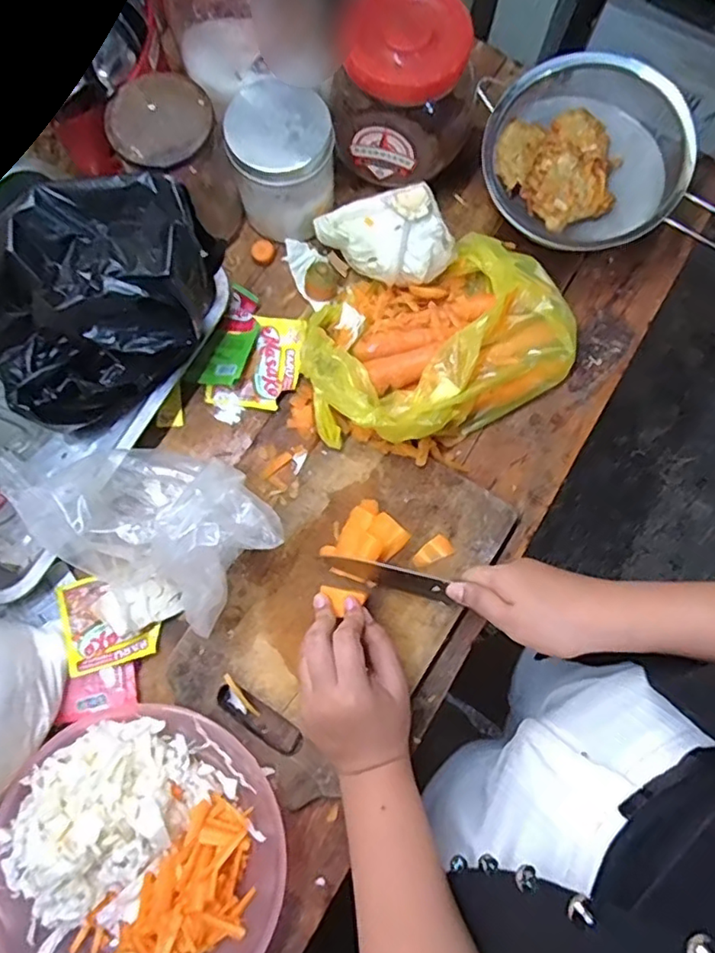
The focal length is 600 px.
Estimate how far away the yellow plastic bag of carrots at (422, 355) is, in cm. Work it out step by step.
Endpoints: (313, 415), (570, 307)
True size ≈ 24.5 cm
Size in pixels = √((570 - 313)² + (415 - 307)²) = 279 px
Distance = focal length × true size / size in pixels = 600 × 24.5 / 279 = 52.7 cm
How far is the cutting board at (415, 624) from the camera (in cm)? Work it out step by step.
Endpoints: (501, 500), (282, 806)
True size ≈ 31.2 cm
Size in pixels = √((501 - 282)² + (806 - 500)²) = 376 px
Distance = focal length × true size / size in pixels = 600 × 31.2 / 376 = 49.8 cm
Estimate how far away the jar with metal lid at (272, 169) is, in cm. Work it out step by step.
Endpoints: (267, 75), (283, 242)
True size ≈ 14.9 cm
Size in pixels = √((283 - 267)² + (242 - 75)²) = 168 px
Distance = focal length × true size / size in pixels = 600 × 14.9 / 168 = 53.2 cm
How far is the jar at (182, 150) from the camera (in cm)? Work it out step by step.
Endpoints: (106, 105), (242, 218)
True size ≈ 15.3 cm
Size in pixels = √((242 - 106)² + (218 - 105)²) = 177 px
Distance = focal length × true size / size in pixels = 600 × 15.3 / 177 = 51.9 cm
